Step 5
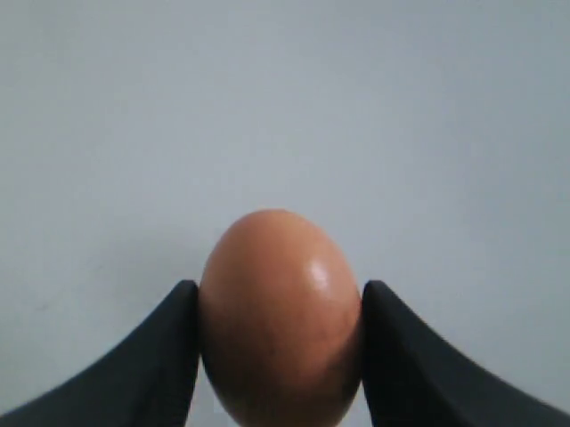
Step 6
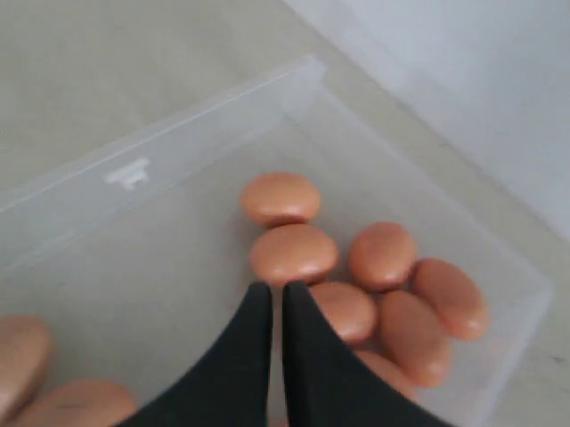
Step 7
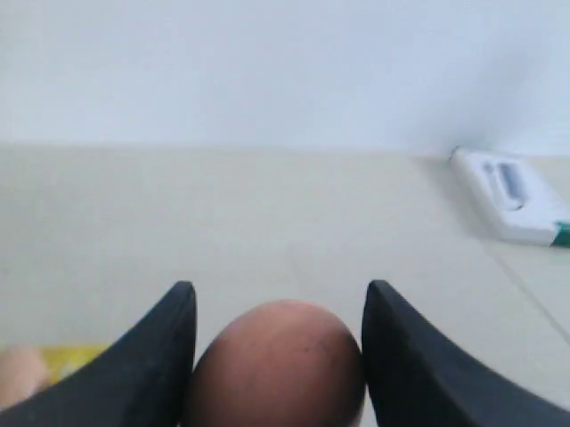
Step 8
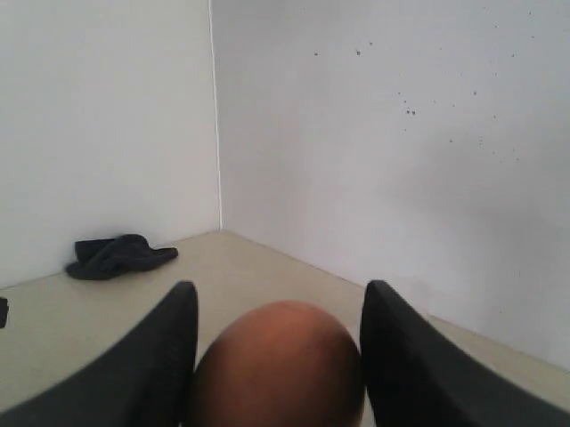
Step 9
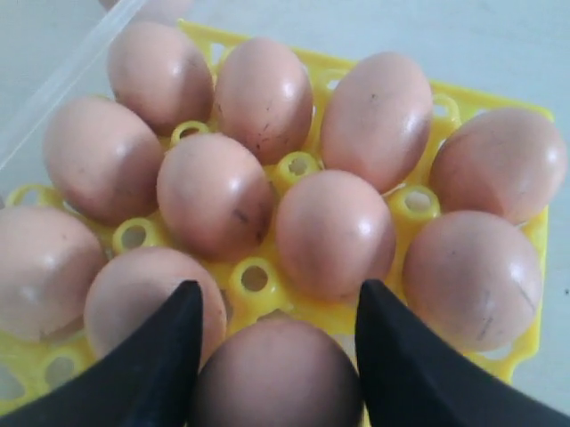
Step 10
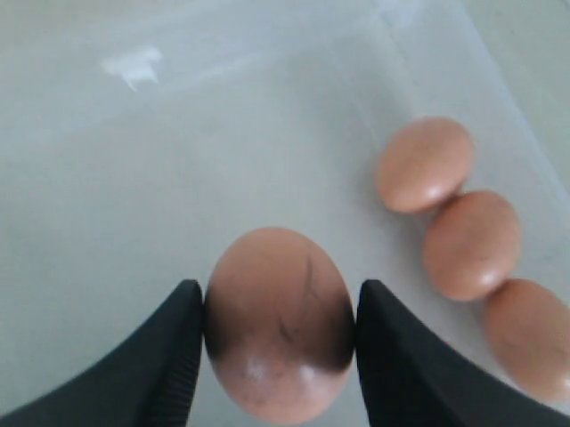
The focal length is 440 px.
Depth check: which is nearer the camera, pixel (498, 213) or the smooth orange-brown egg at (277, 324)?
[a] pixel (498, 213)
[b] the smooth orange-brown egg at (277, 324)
b
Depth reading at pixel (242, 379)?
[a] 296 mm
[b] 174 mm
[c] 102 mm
c
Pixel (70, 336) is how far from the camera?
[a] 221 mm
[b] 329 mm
a
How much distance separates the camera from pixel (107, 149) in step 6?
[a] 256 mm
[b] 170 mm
a
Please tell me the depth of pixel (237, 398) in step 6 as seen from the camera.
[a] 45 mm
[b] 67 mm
b
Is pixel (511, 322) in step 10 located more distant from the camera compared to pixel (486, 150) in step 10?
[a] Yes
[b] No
b
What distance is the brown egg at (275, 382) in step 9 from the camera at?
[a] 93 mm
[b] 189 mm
a
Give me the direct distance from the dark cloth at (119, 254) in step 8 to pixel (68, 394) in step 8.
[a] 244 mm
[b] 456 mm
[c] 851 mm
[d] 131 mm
c
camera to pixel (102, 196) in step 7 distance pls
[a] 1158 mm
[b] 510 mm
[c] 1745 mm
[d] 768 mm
b
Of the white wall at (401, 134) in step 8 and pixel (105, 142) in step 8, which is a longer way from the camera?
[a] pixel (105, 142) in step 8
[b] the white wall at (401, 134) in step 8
a
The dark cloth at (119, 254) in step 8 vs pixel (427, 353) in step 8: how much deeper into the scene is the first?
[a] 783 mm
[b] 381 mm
a
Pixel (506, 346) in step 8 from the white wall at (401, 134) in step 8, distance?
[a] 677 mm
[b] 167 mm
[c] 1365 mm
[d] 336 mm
d
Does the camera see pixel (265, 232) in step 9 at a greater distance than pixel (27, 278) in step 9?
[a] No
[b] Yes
b
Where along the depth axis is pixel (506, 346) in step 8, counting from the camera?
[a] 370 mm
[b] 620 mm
b
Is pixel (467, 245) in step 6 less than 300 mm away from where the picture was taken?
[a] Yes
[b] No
b
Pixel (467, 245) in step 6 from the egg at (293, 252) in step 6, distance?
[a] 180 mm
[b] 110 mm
a
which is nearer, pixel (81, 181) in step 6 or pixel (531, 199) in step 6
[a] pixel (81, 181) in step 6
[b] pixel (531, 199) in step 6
a
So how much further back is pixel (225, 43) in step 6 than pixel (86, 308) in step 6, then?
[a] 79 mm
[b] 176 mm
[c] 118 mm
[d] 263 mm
b
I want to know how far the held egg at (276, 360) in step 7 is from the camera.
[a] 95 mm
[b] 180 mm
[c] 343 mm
a
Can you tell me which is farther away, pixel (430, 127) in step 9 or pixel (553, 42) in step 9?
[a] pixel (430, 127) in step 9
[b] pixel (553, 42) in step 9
b
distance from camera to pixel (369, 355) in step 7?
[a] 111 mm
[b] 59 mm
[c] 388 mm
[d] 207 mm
a
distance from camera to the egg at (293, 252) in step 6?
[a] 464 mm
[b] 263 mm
b
